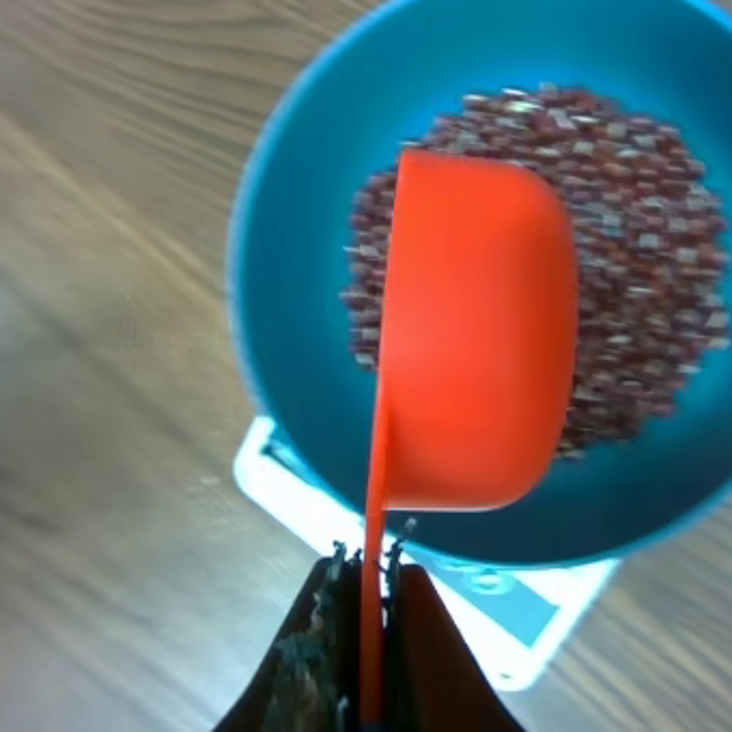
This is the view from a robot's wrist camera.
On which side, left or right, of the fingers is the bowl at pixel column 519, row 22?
right

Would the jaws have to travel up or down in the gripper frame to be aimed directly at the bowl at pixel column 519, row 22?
up

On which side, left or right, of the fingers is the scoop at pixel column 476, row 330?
right

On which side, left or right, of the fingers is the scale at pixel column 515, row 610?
right

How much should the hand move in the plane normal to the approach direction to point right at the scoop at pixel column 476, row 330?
right: 0.5 inches, up: 1.3 inches

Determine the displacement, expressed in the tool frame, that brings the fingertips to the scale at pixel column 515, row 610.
right: 1.9 inches, down: 5.3 inches, forward: 5.1 inches

